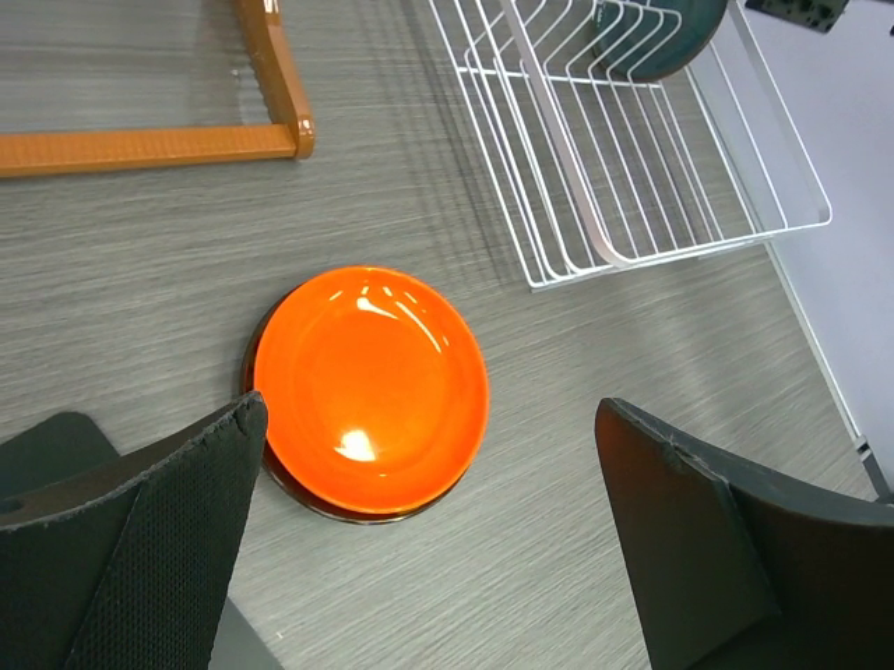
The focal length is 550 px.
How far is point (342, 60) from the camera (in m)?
0.427
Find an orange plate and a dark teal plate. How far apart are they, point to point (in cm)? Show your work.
Orange plate: at (370, 376), depth ≈ 34.7 cm
Dark teal plate: at (650, 28), depth ≈ 53.9 cm
Offset in the image plane ≈ 41.4 cm
Depth offset = 53.9 − 34.7 = 19.2 cm
Distance = √(offset in the image plane² + depth offset²) = √(41.4² + 19.2²) = 45.6 cm
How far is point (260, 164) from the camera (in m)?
0.369
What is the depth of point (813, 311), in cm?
65.5
